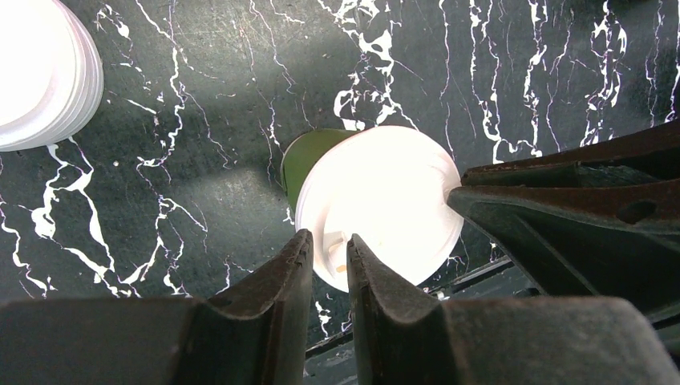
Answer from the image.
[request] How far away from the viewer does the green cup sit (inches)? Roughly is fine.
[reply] 9 inches from the camera.
